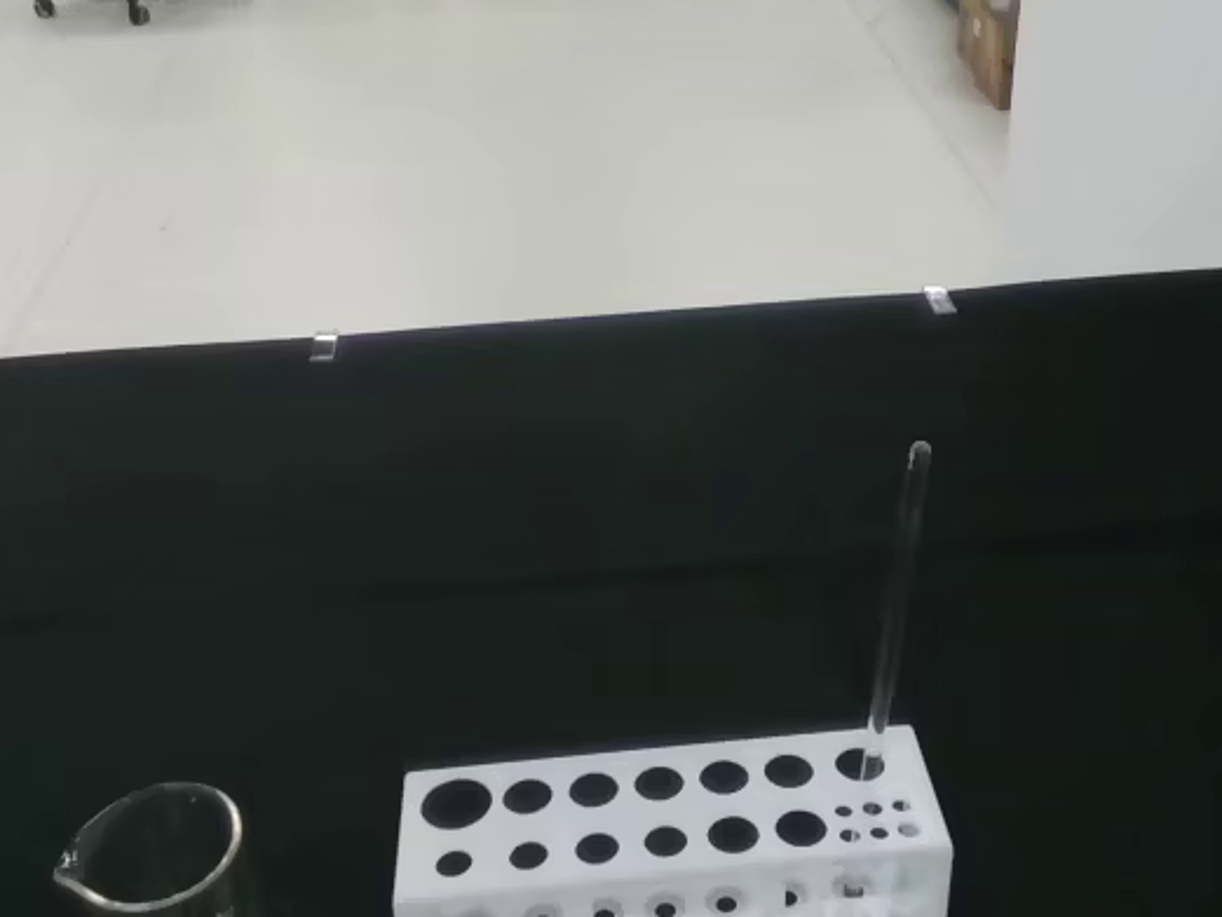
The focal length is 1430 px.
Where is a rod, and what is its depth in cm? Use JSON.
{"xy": [892, 599], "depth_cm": 59.5}
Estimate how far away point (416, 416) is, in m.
1.050
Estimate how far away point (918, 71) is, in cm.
378.9
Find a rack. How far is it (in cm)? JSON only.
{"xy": [667, 878], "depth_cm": 58.5}
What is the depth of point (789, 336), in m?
1.138
